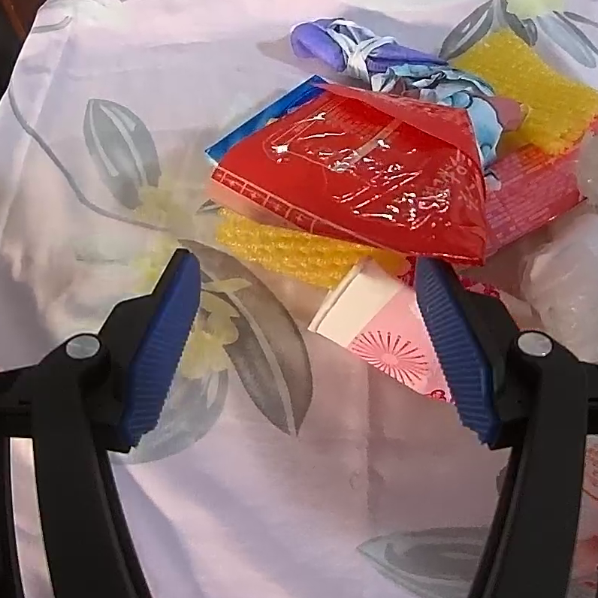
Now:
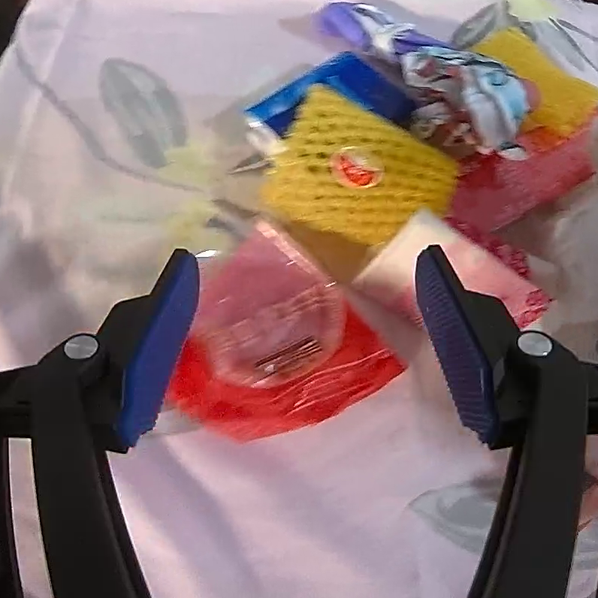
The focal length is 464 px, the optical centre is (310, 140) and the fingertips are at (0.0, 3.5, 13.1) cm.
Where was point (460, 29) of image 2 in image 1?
[452, 34]
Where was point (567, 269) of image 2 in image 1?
[543, 314]
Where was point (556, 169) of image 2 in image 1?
[545, 192]
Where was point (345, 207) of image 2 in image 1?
[304, 248]
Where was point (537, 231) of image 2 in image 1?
[520, 264]
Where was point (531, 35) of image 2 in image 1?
[530, 35]
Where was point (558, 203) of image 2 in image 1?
[547, 231]
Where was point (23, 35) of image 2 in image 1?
[16, 81]
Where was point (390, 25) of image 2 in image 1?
[367, 40]
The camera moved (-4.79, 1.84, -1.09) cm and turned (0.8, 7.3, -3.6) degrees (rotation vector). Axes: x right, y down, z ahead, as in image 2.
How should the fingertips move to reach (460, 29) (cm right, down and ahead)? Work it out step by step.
In image 1: (452, 34)
Lens distortion: small
Corrected for the turn = (452, 34) rotated by (-0.8, -7.3, 3.6) degrees = (395, 51)
Parallax in x = 395 - 460 = -65 px
Pixels from centre = 395 - 310 = 85 px
Depth = (focal length * move right - pixels from centre * move ahead) / parallax = (464 * (-4.79) - 85 * (-1.09)) / (-65) = (-2222.56 - (-92.65)) / (-65) = -2129.91 / (-65) = 32.8 cm
Right of the camera ~ 11.2 cm
Down from the camera ~ -8.3 cm
Offset = (right, down, depth) - fingertips = (11.2, -8.3, 32.8) - (0.0, 3.5, 13.1) = (11.2, -11.8, 19.7) cm
If I closed now, would that point be between the fingertips? no
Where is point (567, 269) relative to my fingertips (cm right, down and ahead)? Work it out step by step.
In image 1: (543, 314)
Lens distortion: too large to triangulate
Depth by eye ~ 18.0 cm
Right of the camera ~ 11.6 cm
Down from the camera ~ 5.8 cm
Offset = (right, down, depth) - fingertips = (11.6, 5.8, 18.0) - (0.0, 3.5, 13.1) = (11.6, 2.3, 4.9) cm
If I closed now, would that point be between the fingertips? no
